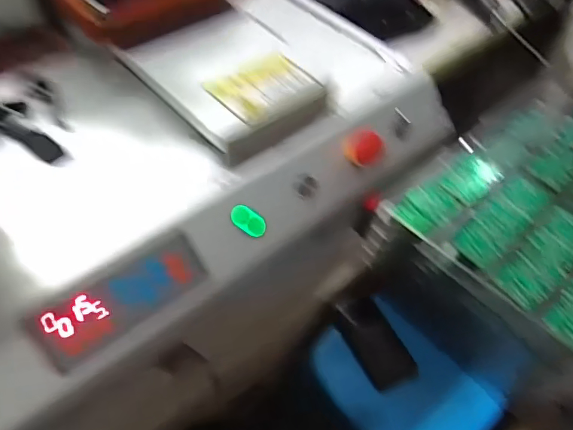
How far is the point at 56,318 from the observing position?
27.9cm

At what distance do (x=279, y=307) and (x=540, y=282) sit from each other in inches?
14.40

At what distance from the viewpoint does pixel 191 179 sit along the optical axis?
37.6 cm

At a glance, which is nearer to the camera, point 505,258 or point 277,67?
point 277,67

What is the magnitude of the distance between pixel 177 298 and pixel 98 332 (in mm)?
56

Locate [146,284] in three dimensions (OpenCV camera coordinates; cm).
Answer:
(-9.6, 4.8, 30.7)

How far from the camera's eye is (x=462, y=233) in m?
0.675

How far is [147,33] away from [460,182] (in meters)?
0.515

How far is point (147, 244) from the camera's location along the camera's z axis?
1.018ft

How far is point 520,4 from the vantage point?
2.678 feet

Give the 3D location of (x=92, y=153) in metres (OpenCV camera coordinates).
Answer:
(-0.154, -0.048, 0.363)

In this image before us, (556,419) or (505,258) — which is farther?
(556,419)

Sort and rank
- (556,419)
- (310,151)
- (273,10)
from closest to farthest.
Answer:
(310,151), (273,10), (556,419)

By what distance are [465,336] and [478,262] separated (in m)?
0.120

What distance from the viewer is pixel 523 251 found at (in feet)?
2.174

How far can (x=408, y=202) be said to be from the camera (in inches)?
27.54

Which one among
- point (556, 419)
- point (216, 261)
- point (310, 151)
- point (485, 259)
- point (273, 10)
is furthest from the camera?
point (556, 419)

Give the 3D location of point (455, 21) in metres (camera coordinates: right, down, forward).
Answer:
(0.277, -0.314, 0.779)

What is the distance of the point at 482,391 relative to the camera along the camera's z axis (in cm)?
68.8

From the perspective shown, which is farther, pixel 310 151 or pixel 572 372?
pixel 572 372

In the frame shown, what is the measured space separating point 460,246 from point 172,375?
17.31 inches

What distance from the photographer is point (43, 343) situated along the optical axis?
0.273 m

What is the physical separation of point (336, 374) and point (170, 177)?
0.467 metres
